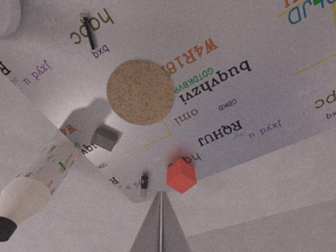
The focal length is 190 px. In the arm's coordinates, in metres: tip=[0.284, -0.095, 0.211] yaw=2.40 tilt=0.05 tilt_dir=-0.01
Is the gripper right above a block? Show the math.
Block: at (104, 140)
Spot straight below the gripper: (167, 91)
Gap right in the picture: about -0.102 m
Gap up in the picture: about -0.081 m
Picture right, in the arm's axes = (cos(yaw), sin(yaw)) = (cos(2.40), sin(2.40)) = (-0.737, 0.675)
Picture up, in the arm's axes = (-sin(yaw), cos(yaw)) = (-0.675, -0.737)
Move = gap right * picture right + gap up * picture up = -0.102 * (-0.737, 0.675) + (-0.081) * (-0.675, -0.737) = (0.130, -0.009) m
Target = tip + move = (0.284, -0.095) + (0.130, -0.009) = (0.414, -0.104) m
Length of the move = sqrt(0.130^2 + (-0.009)^2) = 0.130 m
Lined up (within 0.02 m)? 0.130 >= 0.02, so no
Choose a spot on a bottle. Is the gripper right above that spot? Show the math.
Bottle: at (31, 189)
Spot straight below the gripper: (167, 91)
Gap right in the picture: about -0.174 m
Gap up in the picture: about -0.104 m
Picture right, in the arm's axes = (cos(yaw), sin(yaw)) = (cos(2.40), sin(2.40)) = (-0.737, 0.675)
Picture up, in the arm's axes = (-sin(yaw), cos(yaw)) = (-0.675, -0.737)
Move = gap right * picture right + gap up * picture up = -0.174 * (-0.737, 0.675) + (-0.104) * (-0.675, -0.737) = (0.198, -0.041) m
Target = tip + move = (0.284, -0.095) + (0.198, -0.041) = (0.482, -0.136) m
Length of the move = sqrt(0.198^2 + (-0.041)^2) = 0.202 m
Lined up (within 0.02 m)? 0.202 >= 0.02, so no
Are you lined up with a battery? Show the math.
Battery: at (144, 186)
Spot straight below the gripper: (167, 91)
Gap right in the picture: about -0.041 m
Gap up in the picture: about -0.188 m
Picture right, in the arm's axes = (cos(yaw), sin(yaw)) = (cos(2.40), sin(2.40)) = (-0.737, 0.675)
Picture up, in the arm's axes = (-sin(yaw), cos(yaw)) = (-0.675, -0.737)
Move = gap right * picture right + gap up * picture up = -0.041 * (-0.737, 0.675) + (-0.188) * (-0.675, -0.737) = (0.157, 0.111) m
Target = tip + move = (0.284, -0.095) + (0.157, 0.111) = (0.441, 0.016) m
Length of the move = sqrt(0.157^2 + 0.111^2) = 0.192 m
Lined up (within 0.02 m)? 0.192 >= 0.02, so no
